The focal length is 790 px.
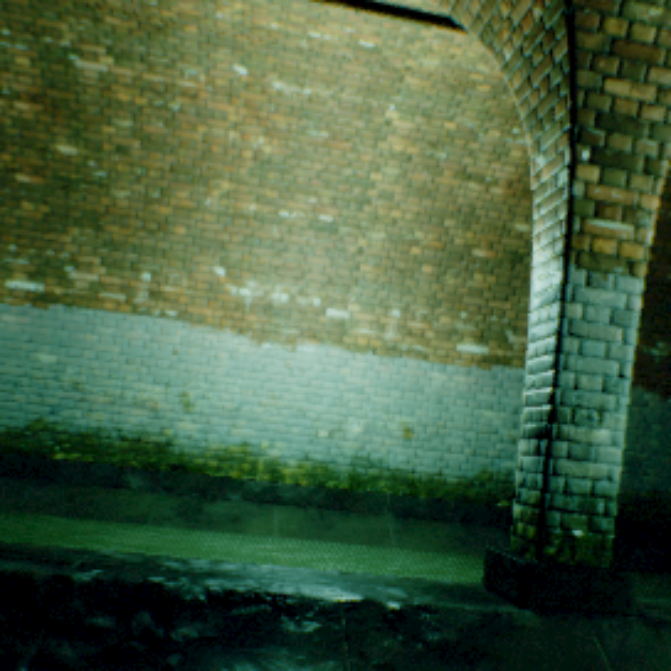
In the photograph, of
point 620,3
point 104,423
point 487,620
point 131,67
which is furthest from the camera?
point 104,423

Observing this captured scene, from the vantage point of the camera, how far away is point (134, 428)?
866 centimetres

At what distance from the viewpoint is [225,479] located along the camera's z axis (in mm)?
8614

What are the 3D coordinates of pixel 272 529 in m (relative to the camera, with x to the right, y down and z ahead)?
(-0.64, 2.04, 8.11)

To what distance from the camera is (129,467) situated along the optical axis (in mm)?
8501

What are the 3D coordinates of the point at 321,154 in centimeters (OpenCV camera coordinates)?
(-12, -188, 859)

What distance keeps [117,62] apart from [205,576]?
18.8ft

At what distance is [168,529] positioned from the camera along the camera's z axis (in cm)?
776

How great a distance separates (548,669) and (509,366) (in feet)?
20.0

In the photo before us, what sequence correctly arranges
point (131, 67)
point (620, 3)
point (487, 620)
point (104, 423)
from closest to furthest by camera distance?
point (487, 620) < point (620, 3) < point (131, 67) < point (104, 423)

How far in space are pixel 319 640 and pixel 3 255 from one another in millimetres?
6662

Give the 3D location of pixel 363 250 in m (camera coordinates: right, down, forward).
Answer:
(0.34, -0.93, 9.06)

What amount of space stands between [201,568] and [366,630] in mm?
1022

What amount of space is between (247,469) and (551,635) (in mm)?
5507

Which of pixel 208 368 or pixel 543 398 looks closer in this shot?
pixel 543 398

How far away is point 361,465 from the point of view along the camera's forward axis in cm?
894

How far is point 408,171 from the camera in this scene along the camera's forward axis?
343 inches

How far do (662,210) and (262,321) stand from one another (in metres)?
4.73

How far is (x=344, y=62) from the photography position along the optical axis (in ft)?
25.4

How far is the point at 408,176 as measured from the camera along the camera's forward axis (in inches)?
344

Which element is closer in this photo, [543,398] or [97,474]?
[543,398]

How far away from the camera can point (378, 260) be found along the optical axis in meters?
9.10
